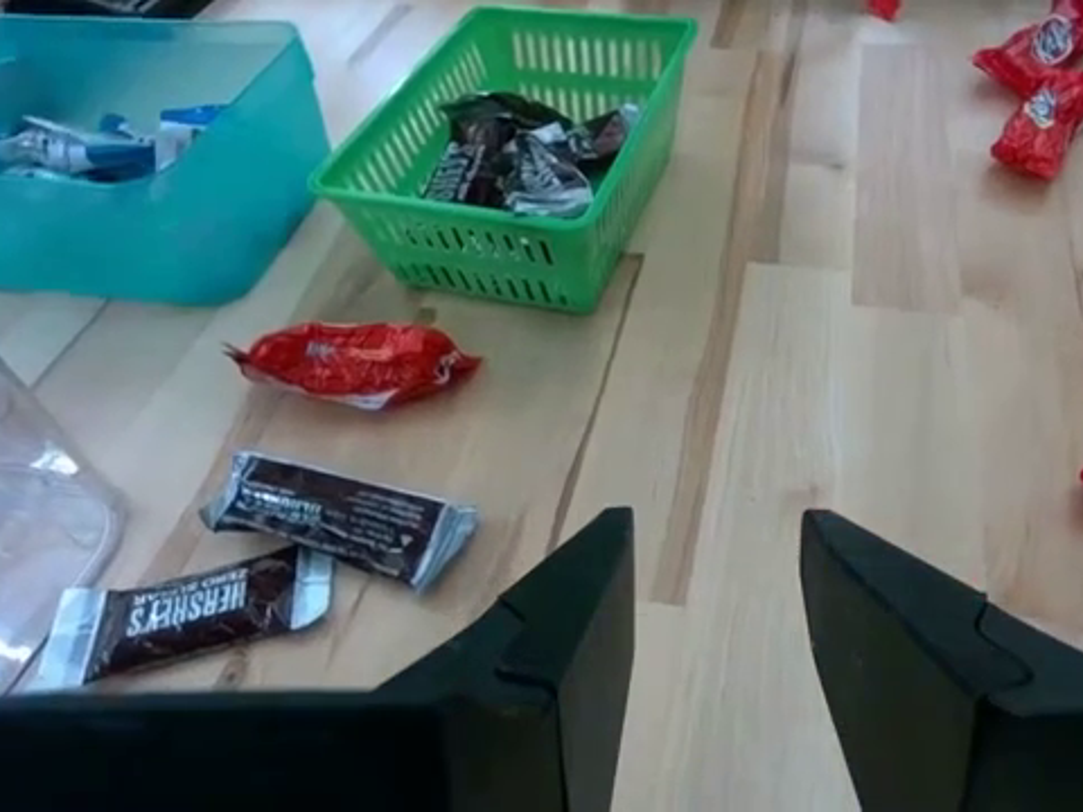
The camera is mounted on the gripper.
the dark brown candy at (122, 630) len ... 8.4 cm
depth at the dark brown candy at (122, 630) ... 21.6 cm
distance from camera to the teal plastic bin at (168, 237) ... 28.0 cm
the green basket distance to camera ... 34.9 cm
